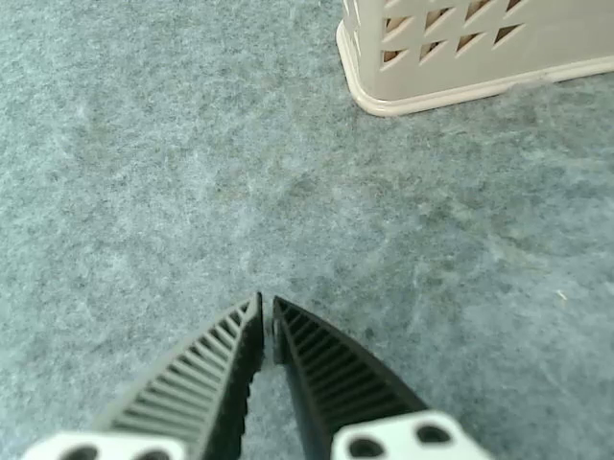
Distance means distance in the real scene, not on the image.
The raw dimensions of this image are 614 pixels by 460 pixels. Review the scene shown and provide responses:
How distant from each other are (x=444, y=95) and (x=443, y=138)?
18 millimetres

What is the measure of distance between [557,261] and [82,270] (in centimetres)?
17.3

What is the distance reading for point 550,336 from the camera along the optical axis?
142 millimetres

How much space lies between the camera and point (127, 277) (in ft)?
0.542

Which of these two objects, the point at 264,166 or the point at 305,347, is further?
the point at 264,166

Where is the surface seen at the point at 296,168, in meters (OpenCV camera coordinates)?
(0.000, -0.023, 0.176)

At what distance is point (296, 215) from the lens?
0.168 meters

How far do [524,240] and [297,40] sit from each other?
0.131 metres

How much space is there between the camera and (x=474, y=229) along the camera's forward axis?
0.158 metres

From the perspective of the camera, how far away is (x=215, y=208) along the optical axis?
17.3 centimetres

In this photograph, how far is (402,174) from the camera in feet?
0.556

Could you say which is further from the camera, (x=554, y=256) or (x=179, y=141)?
(x=179, y=141)

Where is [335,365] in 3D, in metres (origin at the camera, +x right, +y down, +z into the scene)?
(0.008, 0.030, 0.095)

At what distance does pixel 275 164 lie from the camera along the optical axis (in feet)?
0.583

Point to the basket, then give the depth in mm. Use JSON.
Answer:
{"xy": [480, 57], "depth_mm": 165}

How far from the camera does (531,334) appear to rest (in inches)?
5.63

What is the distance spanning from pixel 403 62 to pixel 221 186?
8.4 centimetres

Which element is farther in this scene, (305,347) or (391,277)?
(391,277)
